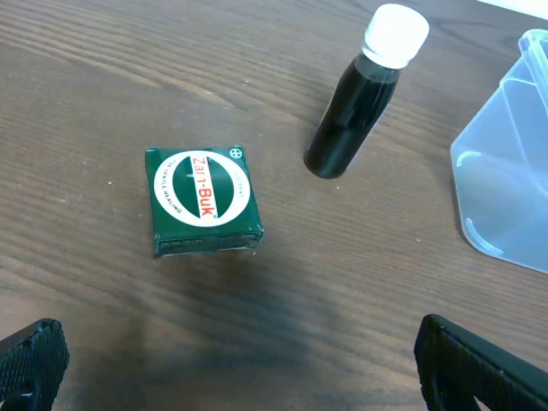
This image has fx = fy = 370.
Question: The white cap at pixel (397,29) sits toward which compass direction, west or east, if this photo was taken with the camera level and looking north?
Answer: East

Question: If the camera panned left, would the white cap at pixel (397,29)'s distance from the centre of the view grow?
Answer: Yes

